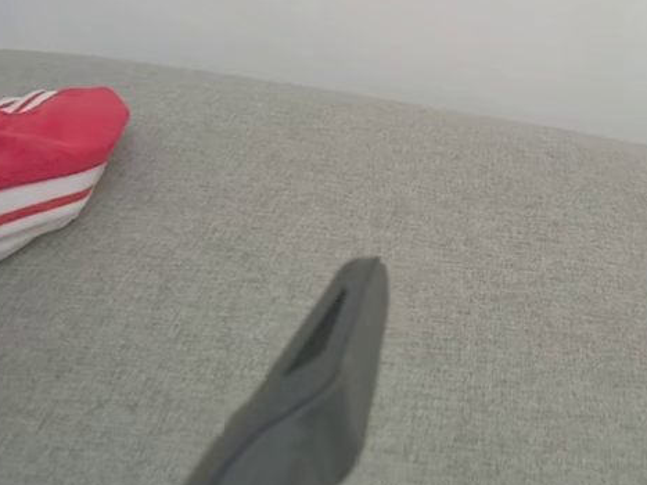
Report the depth value at pixel 322,460. Reply in plain English.
Answer:
About 8.3 centimetres.
How far into the scene is pixel 67,40, counting from the camera? Reply in plain English.
Answer:
Depth: 62.7 centimetres.
If I drew a straight line from pixel 322,460 to pixel 67,40, how long would it be? Reply in plain English.
Answer:
About 61.3 centimetres, straight-line.
